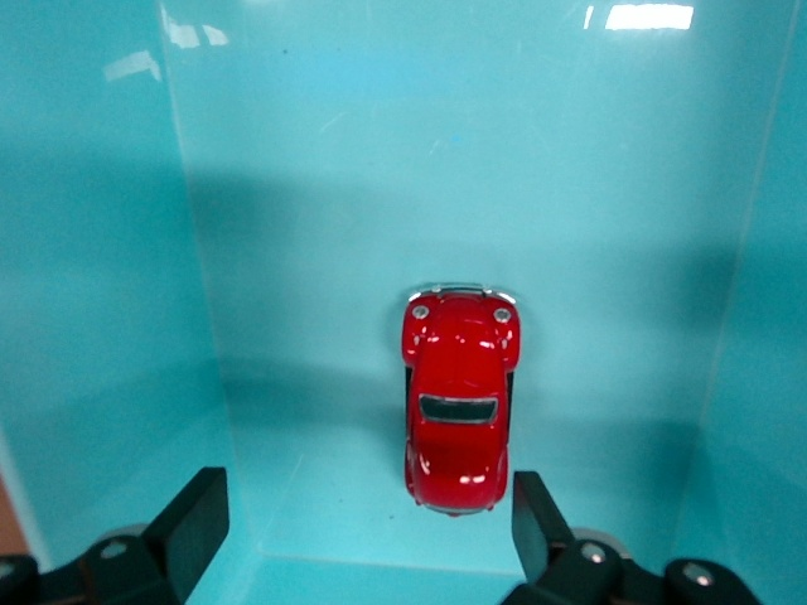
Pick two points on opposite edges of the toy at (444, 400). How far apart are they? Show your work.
Real span ≈ 3.9 cm
Opposite edges: (406, 400), (511, 400)
Apparent span = 511 - 406 = 105 px
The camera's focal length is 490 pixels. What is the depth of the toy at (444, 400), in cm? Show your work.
Distance from the camera = focal length · real span / apparent span = 490 · 3.9 / 105 = 18.2 cm
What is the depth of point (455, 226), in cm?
19.3
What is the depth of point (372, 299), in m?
0.208
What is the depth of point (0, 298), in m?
0.126
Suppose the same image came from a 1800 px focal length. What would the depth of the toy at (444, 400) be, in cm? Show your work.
Distance from the camera = focal length · real span / apparent span = 1800 · 3.9 / 105 = 66.9 cm
